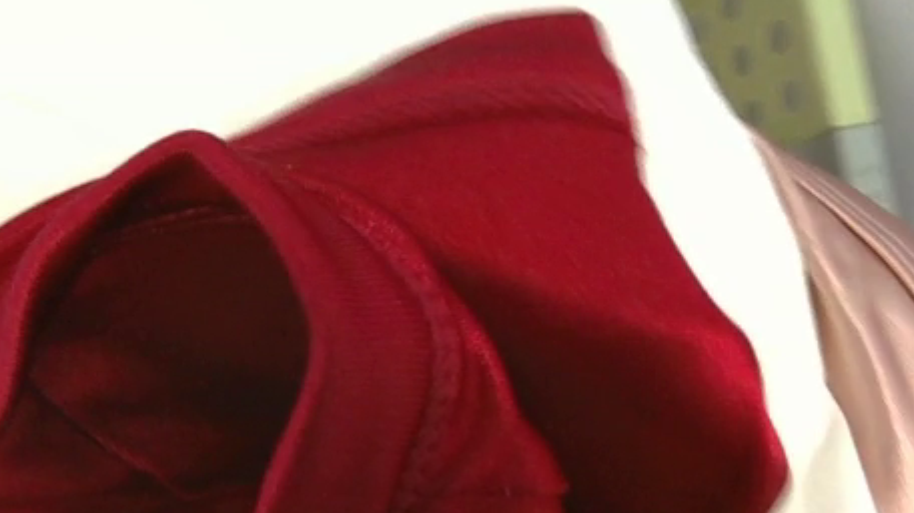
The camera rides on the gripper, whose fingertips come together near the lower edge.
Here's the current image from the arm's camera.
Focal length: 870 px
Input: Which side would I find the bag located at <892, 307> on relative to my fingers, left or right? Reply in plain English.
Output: Right!
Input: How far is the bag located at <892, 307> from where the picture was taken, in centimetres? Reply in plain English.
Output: Depth: 16.4 centimetres.
